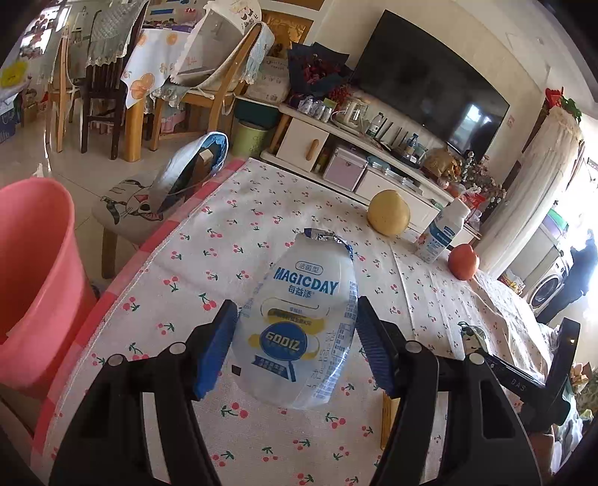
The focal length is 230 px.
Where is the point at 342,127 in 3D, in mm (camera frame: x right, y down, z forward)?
(293, -717, 1263)

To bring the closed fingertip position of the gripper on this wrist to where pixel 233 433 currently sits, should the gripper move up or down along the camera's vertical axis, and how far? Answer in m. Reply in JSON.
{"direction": "down", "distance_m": 0.092}

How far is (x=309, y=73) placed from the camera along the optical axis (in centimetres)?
107.5

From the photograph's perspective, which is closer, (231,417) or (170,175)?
(231,417)

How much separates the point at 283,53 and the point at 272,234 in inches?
63.31

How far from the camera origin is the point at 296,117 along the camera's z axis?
120.9 cm

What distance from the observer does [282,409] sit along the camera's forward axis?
0.136 metres

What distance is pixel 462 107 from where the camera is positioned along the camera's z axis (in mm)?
1128

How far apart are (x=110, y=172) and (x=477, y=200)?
243.5 centimetres

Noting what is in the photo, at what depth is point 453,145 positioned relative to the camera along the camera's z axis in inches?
52.58

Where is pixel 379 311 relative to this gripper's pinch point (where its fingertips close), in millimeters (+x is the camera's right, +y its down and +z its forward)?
(100, 44, 120)

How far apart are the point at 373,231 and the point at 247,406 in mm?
342

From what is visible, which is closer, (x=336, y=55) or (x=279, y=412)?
(x=279, y=412)

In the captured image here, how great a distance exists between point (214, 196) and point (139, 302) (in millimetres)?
183

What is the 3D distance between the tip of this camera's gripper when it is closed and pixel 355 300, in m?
0.037

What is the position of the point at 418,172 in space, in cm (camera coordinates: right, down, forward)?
(84.8, -49.3, 136.0)

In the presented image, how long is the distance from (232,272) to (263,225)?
3.53 inches

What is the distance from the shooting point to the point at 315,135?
4.153ft

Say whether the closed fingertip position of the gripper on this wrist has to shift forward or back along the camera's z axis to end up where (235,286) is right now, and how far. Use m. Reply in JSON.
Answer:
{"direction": "forward", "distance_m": 0.074}

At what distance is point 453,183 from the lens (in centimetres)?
136.9

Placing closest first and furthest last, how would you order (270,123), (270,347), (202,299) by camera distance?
(270,347)
(202,299)
(270,123)

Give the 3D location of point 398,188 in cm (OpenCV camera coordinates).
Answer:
(67.9, -36.6, 137.1)

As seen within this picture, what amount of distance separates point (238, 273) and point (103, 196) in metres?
0.531

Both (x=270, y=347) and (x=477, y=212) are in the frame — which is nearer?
(x=270, y=347)

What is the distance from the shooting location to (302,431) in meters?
0.127

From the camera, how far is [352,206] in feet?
1.431

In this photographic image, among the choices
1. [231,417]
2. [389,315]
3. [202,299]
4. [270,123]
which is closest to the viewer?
[231,417]
